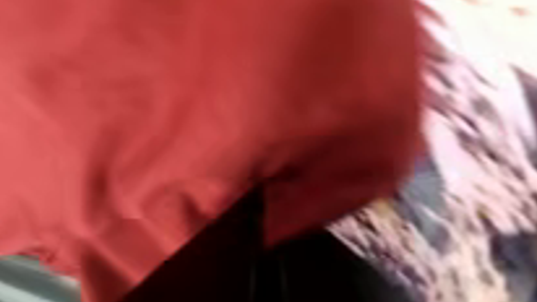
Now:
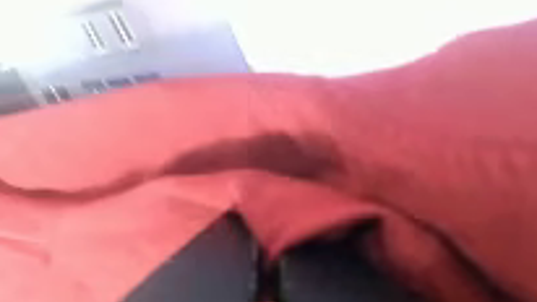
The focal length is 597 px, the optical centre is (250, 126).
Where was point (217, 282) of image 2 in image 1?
on the gripper
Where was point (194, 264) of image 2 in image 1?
on the gripper
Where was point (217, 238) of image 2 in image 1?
on the gripper
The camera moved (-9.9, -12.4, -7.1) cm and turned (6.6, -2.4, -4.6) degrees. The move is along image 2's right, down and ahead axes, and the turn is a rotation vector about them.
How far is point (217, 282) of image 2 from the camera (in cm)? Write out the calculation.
Match in image 1: it moves with the camera, so can't triangulate
Estimated depth ≈ 10.8 cm
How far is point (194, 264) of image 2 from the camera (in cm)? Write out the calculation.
Match in image 1: it moves with the camera, so can't triangulate
Estimated depth ≈ 11.5 cm
